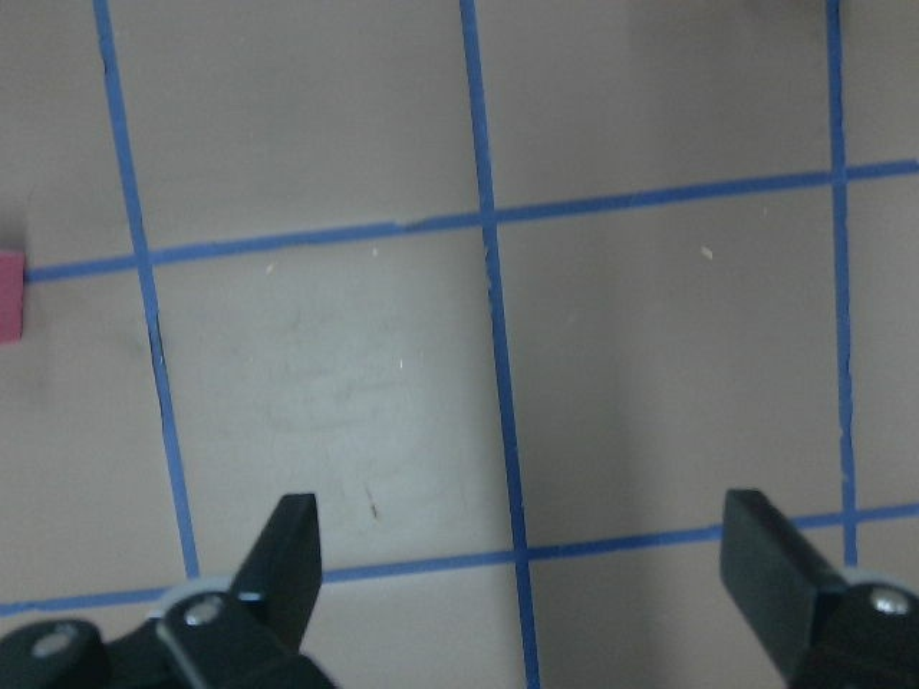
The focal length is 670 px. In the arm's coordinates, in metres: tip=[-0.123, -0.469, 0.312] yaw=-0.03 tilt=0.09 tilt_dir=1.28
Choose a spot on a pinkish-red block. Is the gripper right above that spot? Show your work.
Pinkish-red block: at (10, 259)
Where the gripper would land: (488, 343)
Offset right in the picture: about -0.322 m
Offset up in the picture: about 0.065 m
Picture right, in the arm's axes = (cos(yaw), sin(yaw)) = (cos(-0.03), sin(-0.03)) = (1.000, -0.030)
Picture up, in the arm's axes = (-sin(yaw), cos(yaw)) = (0.030, 1.000)
Move = offset right * picture right + offset up * picture up = -0.322 * (1.000, -0.030) + 0.065 * (0.030, 1.000) = (-0.320, 0.075) m
Target = tip + move = (-0.123, -0.469) + (-0.320, 0.075) = (-0.443, -0.394) m
Distance to move = sqrt((-0.320)^2 + 0.075^2) = 0.329 m
Lined up (within 0.02 m)? 0.329 >= 0.02, so no
